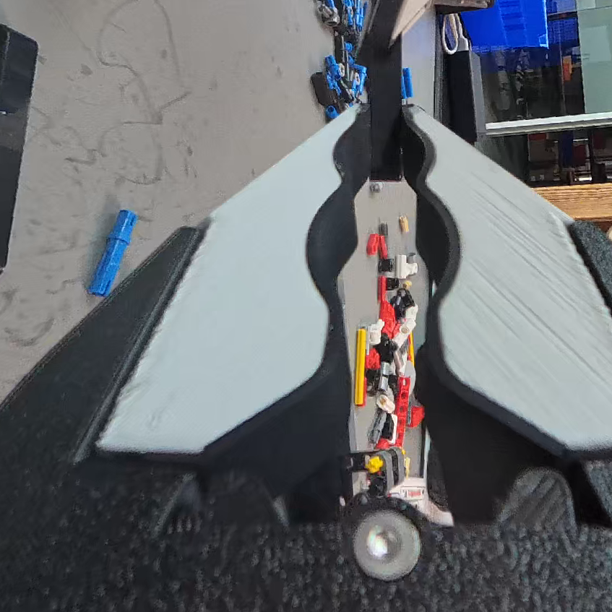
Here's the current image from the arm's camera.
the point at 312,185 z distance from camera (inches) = 4
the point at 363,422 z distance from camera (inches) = 14
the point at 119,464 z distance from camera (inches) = 3
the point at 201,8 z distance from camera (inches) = 8
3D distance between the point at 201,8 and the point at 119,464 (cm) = 18
